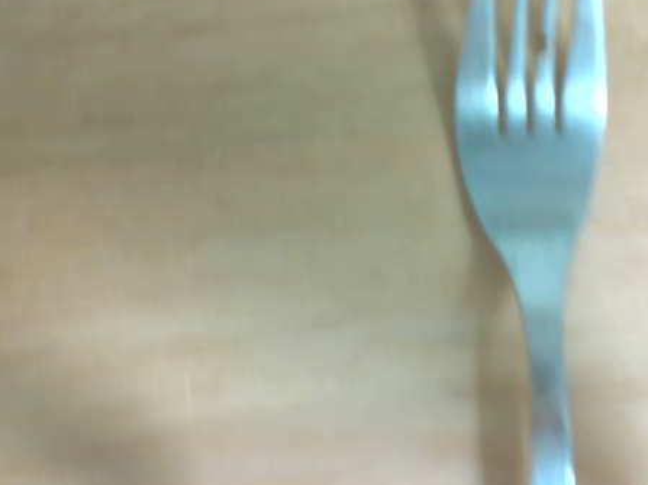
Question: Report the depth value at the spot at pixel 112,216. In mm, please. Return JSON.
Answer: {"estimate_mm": 181}

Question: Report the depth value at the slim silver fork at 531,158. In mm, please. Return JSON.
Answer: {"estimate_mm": 176}

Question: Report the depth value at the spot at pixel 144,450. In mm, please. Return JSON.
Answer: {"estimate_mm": 182}

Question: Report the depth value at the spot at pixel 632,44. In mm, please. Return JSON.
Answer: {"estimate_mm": 176}

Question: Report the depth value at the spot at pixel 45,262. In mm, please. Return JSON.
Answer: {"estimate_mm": 182}

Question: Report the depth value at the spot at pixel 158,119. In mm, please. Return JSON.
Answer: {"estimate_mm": 180}

